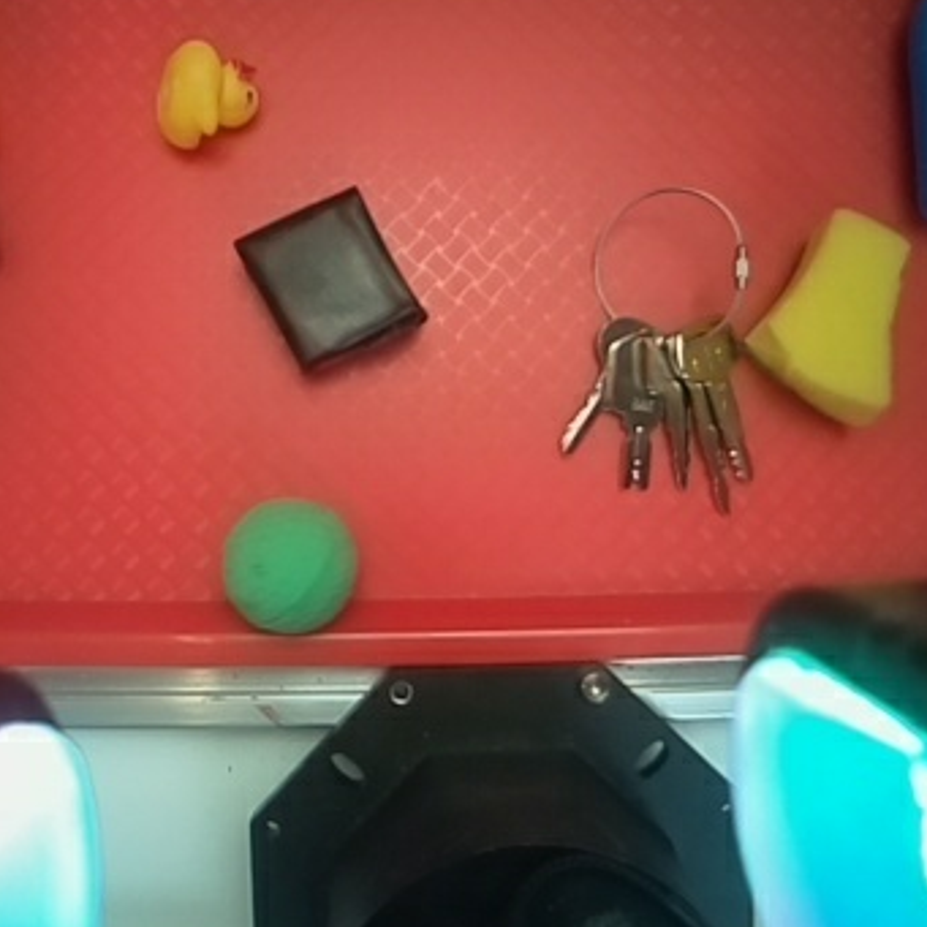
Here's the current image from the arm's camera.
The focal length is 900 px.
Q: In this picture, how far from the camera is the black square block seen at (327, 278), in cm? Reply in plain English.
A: From the lens, the black square block seen at (327, 278) is about 28 cm away.
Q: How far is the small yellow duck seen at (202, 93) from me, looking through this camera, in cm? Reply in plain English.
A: From the lens, the small yellow duck seen at (202, 93) is about 29 cm away.
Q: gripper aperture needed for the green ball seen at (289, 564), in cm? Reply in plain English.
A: The green ball seen at (289, 564) measures 4 cm across.
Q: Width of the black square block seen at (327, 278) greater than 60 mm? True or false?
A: False
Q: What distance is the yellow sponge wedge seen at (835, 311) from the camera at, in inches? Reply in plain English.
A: The z-distance from the camera to the yellow sponge wedge seen at (835, 311) is 12 in.
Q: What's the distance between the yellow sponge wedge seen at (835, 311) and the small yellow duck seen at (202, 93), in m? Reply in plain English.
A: Measured point to point, the yellow sponge wedge seen at (835, 311) and the small yellow duck seen at (202, 93) are 0.22 m apart.
